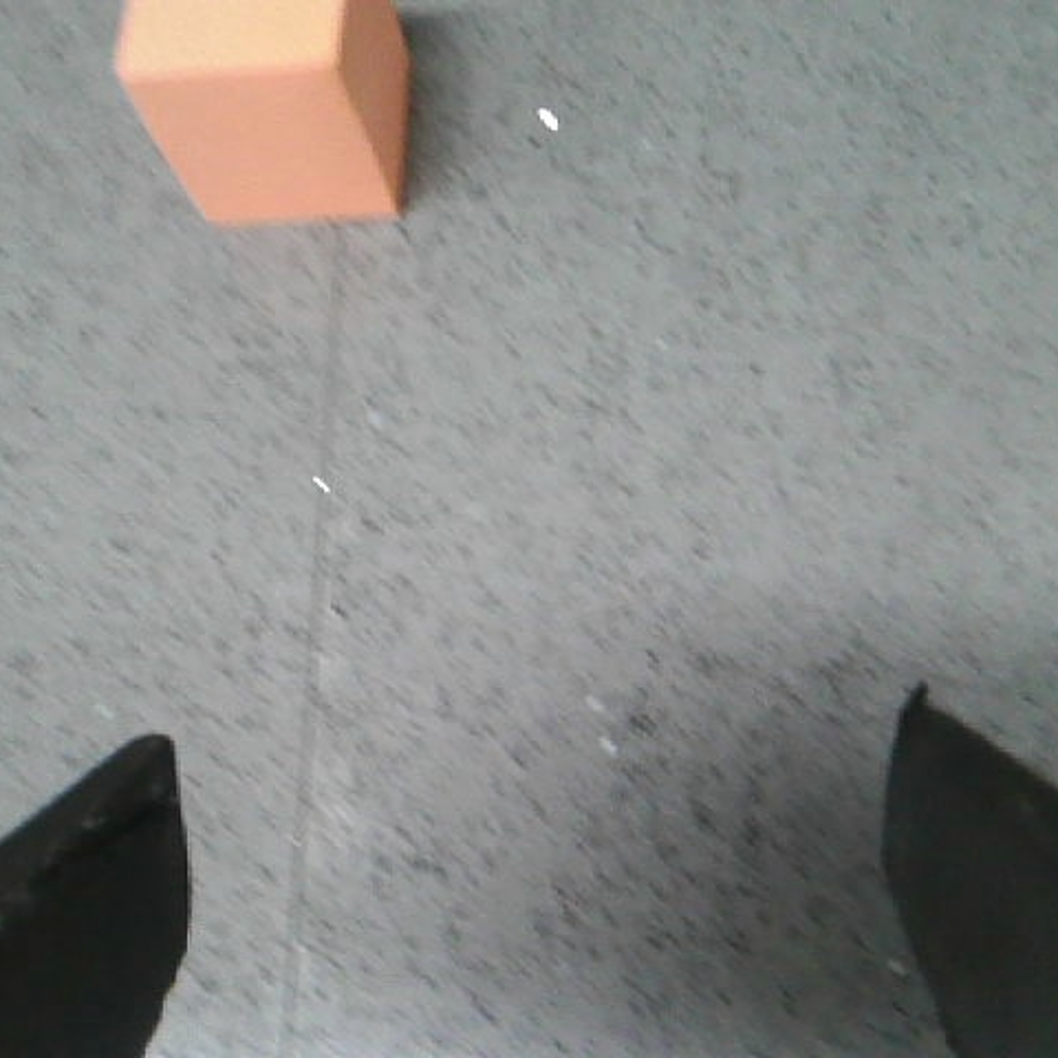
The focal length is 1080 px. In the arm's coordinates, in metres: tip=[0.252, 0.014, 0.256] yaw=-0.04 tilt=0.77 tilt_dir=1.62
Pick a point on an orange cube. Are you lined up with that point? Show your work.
Orange cube: at (270, 100)
Going straight down, the gripper lands at: (600, 897)
Gap right in the image ~ -0.075 m
Gap up in the image ~ 0.195 m
Image right, in the arm's axes = (cos(yaw), sin(yaw)) = (cos(-0.04), sin(-0.04)) = (0.999, -0.040)
Image up, in the arm's axes = (-sin(yaw), cos(yaw)) = (0.040, 0.999)
Move = gap right * image right + gap up * image up = -0.075 * (0.999, -0.040) + 0.195 * (0.040, 0.999) = (-0.067, 0.198) m
Goal = tip + move = (0.252, 0.014) + (-0.067, 0.198) = (0.185, 0.212) m
Distance to move = sqrt((-0.067)**2 + 0.198**2) = 0.209 m
Lined up (within 0.02 m)? 0.209 >= 0.02, so no
